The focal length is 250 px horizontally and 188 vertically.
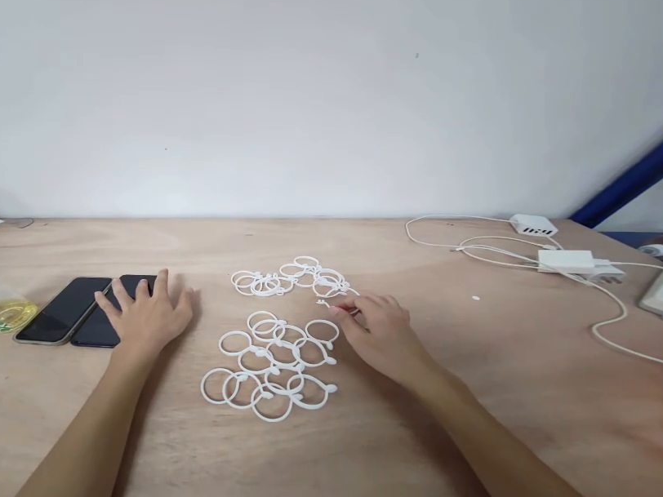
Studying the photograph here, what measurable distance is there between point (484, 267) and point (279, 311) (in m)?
0.389

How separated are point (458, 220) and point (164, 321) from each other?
687 millimetres

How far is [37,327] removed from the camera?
10.47 inches

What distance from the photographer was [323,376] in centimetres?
30.2

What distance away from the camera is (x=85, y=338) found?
24.6 cm

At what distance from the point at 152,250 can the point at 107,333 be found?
23.9 centimetres

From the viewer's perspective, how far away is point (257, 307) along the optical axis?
0.362 meters

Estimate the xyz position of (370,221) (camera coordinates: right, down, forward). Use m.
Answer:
(0.078, -0.084, 0.660)

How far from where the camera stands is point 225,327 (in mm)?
321

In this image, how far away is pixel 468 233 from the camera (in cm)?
67.1

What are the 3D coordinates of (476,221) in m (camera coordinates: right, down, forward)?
(0.304, -0.082, 0.729)

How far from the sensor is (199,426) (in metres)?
0.220

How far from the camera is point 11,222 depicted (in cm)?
42.7

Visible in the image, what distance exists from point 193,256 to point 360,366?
1.175ft

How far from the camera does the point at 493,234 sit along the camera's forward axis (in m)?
0.682

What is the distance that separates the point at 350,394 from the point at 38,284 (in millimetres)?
519

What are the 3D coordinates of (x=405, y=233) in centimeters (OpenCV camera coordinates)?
(14.6, -4.4, 64.2)
